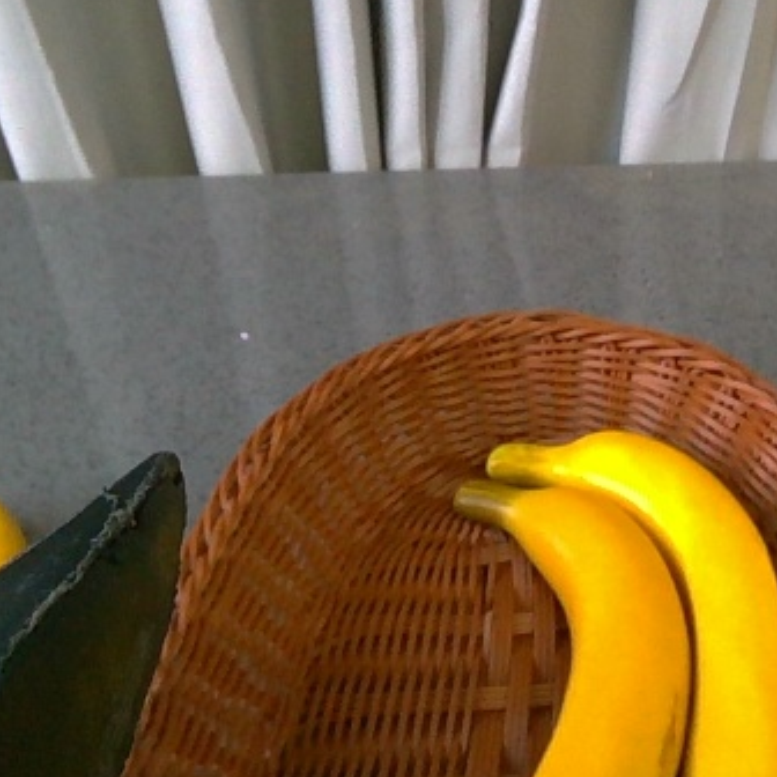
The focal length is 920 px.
Query: Find the gripper displacement, left-right and up-down in the camera view, that aligns it with the curved banana at pixel 611,759. Use centimetres. Count right and down as positive.
Result: +2.5, +16.8
Query: How far do the arm's fingertips sit from the banana basket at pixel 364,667, in centimetres?
Result: 26.2
Query: Find the gripper-frame vertical offset from the pointing axis to the large banana at pixel 745,748. Use centimetres. Count down as positive.
Result: +17.3
Query: How far forward, along the gripper's axis, is the curved banana at pixel 611,759 from the tips of the jaws, in centimetres?
Result: 7.5
Query: From the wrist camera, does the large banana at pixel 745,748 show up left or right of the gripper?
Result: right
Query: Ignoring left-right and up-down, how far ahead of the fingers along the gripper's pointing direction is the large banana at pixel 745,748, in centimetres?
Result: 8.1
